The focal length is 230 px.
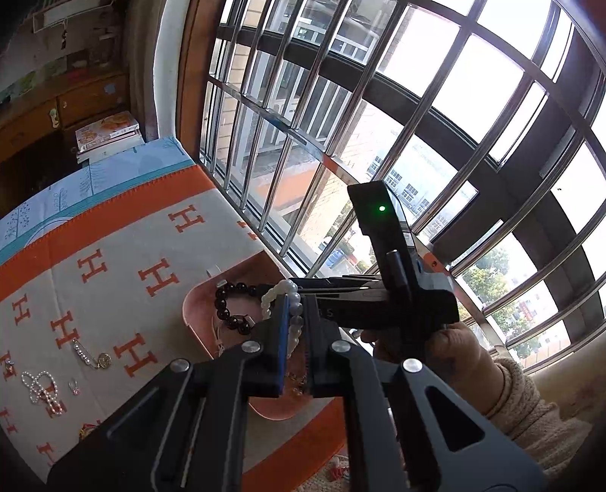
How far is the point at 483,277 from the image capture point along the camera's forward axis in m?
0.33

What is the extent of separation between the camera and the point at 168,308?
253mm

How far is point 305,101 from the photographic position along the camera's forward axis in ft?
1.50

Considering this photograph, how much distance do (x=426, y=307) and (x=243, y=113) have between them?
28.34 inches

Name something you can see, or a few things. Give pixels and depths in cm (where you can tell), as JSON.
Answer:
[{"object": "clasp chain", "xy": [104, 360]}, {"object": "black bead bracelet", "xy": [231, 299]}, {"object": "pink tray", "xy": [191, 314], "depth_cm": 24.6}, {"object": "white pearl bracelet", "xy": [270, 299]}, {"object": "H-patterned blanket", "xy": [114, 235], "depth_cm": 27.8}]

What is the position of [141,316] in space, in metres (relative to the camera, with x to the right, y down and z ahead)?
(-0.195, 0.100, 0.232)

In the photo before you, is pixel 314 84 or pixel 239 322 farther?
pixel 314 84

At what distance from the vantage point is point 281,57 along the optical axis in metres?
0.44

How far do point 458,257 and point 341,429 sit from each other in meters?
0.36

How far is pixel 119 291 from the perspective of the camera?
0.24 m

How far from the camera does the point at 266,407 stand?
0.707 ft

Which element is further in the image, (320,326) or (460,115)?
(460,115)

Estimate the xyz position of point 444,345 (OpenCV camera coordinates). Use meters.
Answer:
(0.107, 0.079, 0.131)

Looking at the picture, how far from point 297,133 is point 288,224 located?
14.16 inches

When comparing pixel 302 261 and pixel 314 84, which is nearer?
pixel 314 84

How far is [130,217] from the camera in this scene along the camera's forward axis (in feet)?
1.00

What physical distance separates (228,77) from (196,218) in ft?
1.82

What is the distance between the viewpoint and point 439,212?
358 mm
